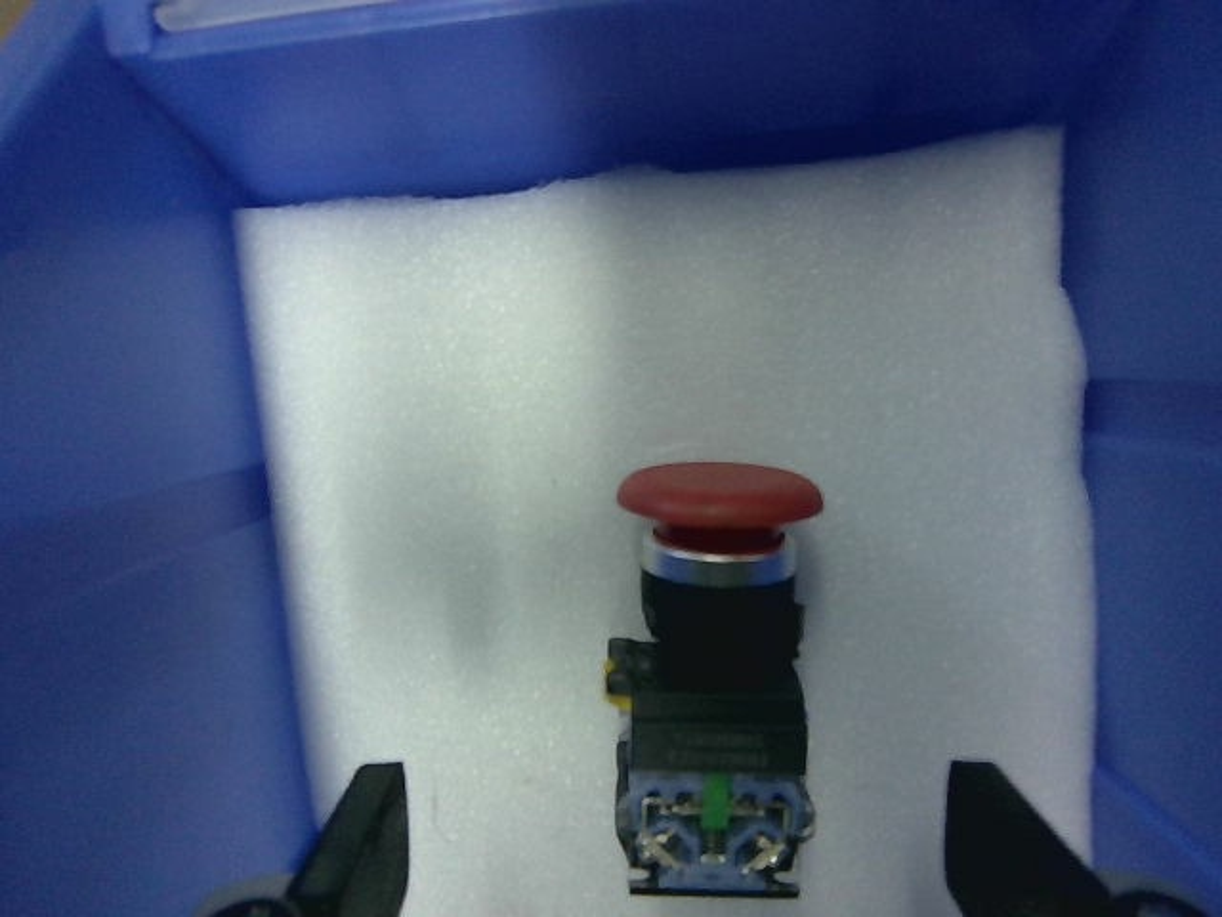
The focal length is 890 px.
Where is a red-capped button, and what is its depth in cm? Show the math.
Location: (722, 507)
Edge pixels: (627, 508), (820, 508)
Span in the image = 820 - 627 = 193 px
Physical span ≈ 3.5 cm
Depth = focal length × physical span / span in the image = 890 × 3.5 / 193 = 16.1 cm
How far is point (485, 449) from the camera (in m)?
0.187
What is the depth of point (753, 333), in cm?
18.4
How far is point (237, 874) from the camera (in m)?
0.164
